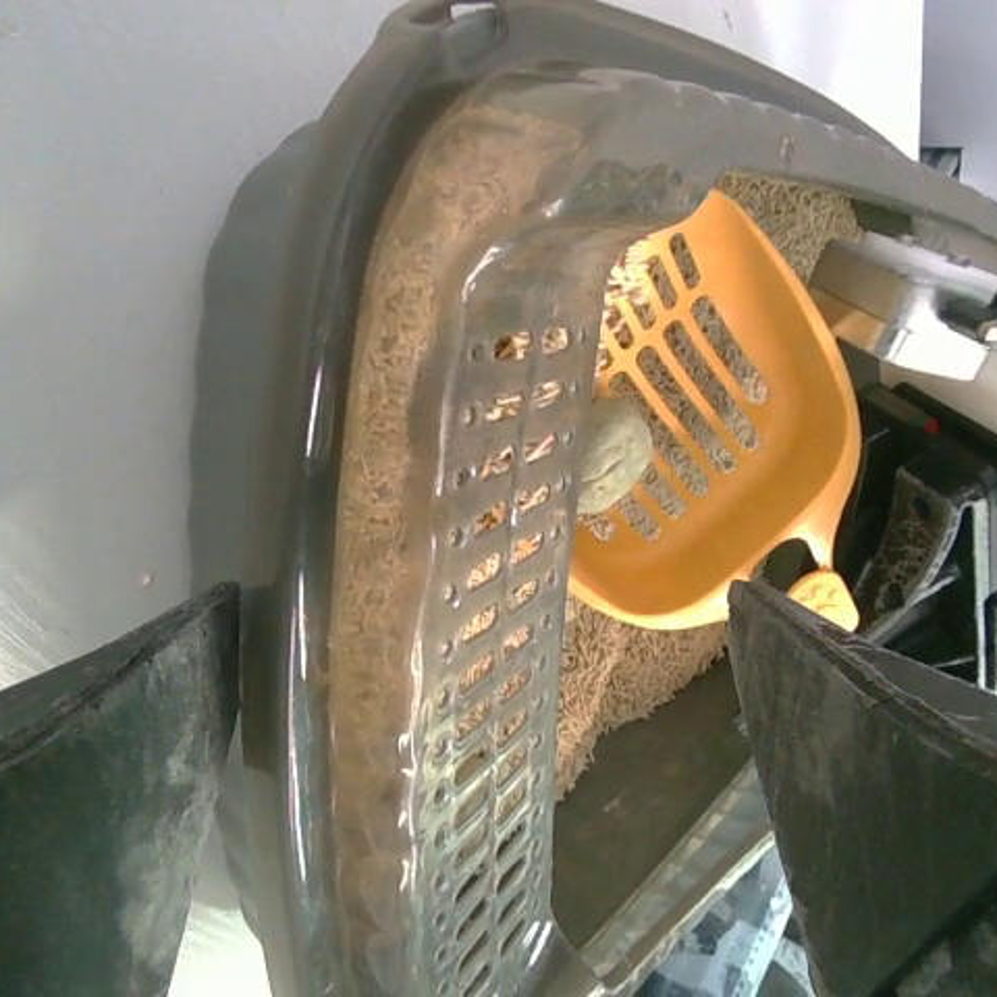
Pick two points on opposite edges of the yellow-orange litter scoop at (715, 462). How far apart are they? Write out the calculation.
True size: about 12.8 cm
Edge pixels: (714, 620), (719, 195)
Size in the image = sqrt((719 - 714)^2 + (620 - 195)^2) = 425 px
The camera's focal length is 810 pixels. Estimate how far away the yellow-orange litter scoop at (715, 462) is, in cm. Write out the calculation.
Depth = focal length * true size / size in the image = 810 * 12.8 / 425 = 24.4 cm
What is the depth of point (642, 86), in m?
0.135
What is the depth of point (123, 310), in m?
0.155
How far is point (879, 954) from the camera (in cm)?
9.2
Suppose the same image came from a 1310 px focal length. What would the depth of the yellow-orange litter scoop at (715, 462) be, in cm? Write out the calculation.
Depth = focal length * true size / size in the image = 1310 * 12.8 / 425 = 39.5 cm
